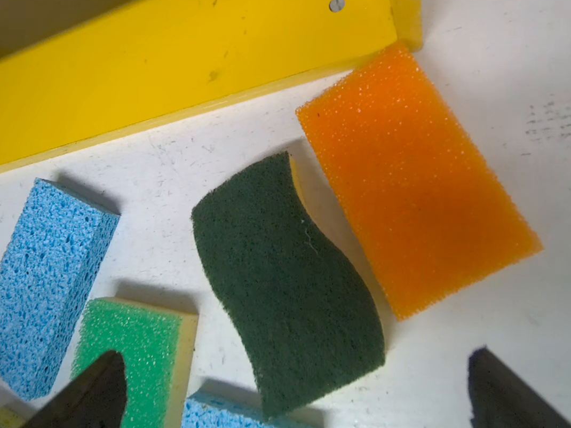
Left or right: where is the orange sponge at pixel [412, 180] relative to the jaws?
(A) left (B) right
B
Forward distance along the gripper's pointing direction, fingertips to the orange sponge at pixel [412, 180]?
(A) 0.09 m (B) 0.26 m (C) 0.15 m (D) 0.05 m
A
